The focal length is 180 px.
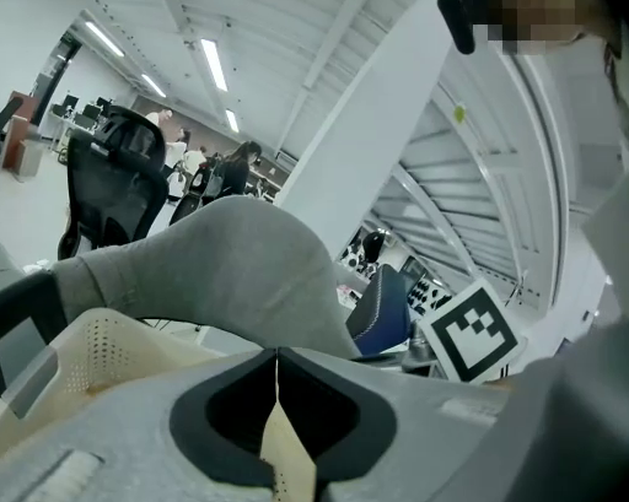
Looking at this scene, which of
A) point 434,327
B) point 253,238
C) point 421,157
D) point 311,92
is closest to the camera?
point 434,327

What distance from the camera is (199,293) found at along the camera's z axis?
10.99 inches

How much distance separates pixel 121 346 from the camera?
0.14 m

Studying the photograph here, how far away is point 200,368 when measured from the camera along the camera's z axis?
0.07 metres

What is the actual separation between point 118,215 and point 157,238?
1.836 feet

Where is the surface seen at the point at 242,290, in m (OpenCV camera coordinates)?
(-0.135, 0.075, 0.327)

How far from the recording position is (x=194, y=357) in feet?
0.60

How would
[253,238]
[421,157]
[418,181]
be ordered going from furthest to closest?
1. [418,181]
2. [421,157]
3. [253,238]

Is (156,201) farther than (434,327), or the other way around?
(156,201)

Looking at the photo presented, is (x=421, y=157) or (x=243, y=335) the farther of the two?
(x=421, y=157)

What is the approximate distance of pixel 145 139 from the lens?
1.291 feet

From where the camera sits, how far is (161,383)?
47mm

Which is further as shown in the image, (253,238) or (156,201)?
(156,201)

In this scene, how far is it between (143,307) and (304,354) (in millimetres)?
275

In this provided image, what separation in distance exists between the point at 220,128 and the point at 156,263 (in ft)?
16.50

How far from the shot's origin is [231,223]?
11.88 inches

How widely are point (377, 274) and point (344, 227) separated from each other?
0.18 meters

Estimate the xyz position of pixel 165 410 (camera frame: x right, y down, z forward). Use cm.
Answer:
(-4.5, 5.2, 3.5)

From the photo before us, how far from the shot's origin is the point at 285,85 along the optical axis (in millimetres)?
2192

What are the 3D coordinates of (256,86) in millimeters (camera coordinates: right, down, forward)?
(-837, -2755, 2399)

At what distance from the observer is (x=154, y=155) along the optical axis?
0.43 m

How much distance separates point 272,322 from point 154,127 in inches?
27.16

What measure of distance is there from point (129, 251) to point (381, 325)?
561 millimetres
